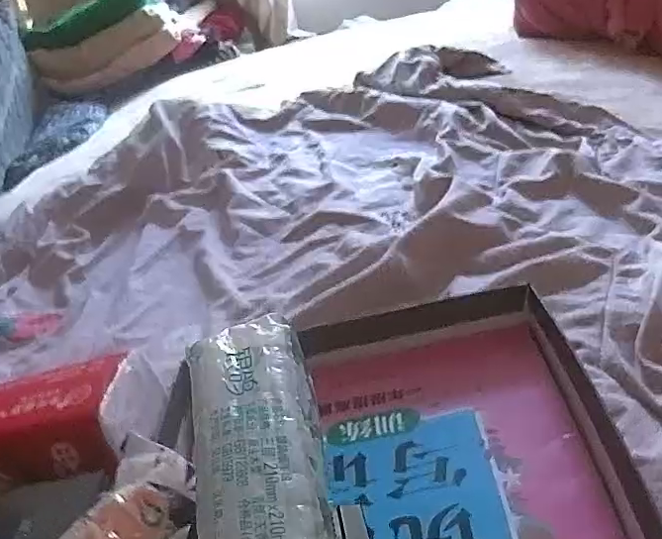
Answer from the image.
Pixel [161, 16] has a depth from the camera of 183.4 cm.
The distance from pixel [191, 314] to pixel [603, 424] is 35.8 cm.
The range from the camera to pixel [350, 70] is 119.5 cm.
